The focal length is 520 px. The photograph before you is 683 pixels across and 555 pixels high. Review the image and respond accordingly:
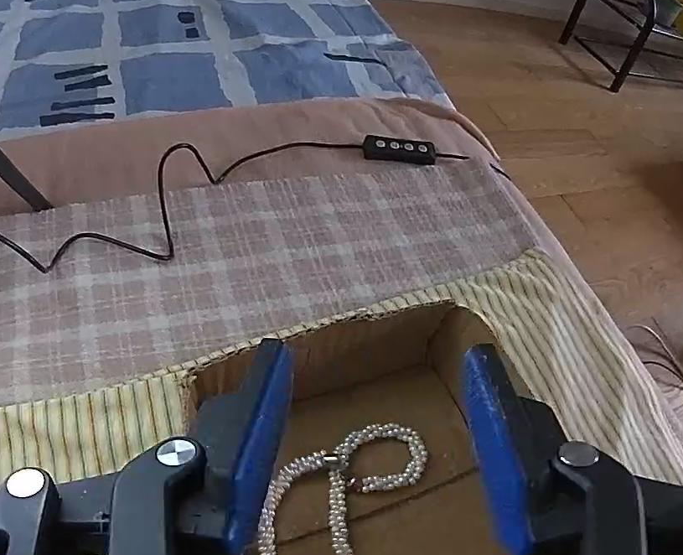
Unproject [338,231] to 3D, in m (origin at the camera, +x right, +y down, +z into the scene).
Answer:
(-0.003, -0.036, 0.402)

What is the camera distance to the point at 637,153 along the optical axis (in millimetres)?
1249

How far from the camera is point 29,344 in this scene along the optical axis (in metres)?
0.290

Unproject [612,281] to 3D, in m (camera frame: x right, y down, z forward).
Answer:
(0.524, 0.017, 0.909)

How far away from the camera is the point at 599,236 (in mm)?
984

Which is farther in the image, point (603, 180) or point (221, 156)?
point (603, 180)

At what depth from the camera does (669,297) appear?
0.915 m

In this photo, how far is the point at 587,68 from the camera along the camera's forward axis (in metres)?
1.545

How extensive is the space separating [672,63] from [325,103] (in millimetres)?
2153

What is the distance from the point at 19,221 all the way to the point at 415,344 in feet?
1.011

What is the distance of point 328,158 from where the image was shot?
45.6cm

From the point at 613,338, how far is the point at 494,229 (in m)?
0.140

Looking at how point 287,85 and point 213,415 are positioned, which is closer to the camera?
point 213,415

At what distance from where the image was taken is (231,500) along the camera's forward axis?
0.071 m

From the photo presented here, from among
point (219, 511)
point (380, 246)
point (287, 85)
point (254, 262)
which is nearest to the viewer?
point (219, 511)

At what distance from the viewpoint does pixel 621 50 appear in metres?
1.701

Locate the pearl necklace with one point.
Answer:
(327, 542)

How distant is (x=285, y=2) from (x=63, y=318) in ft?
1.986
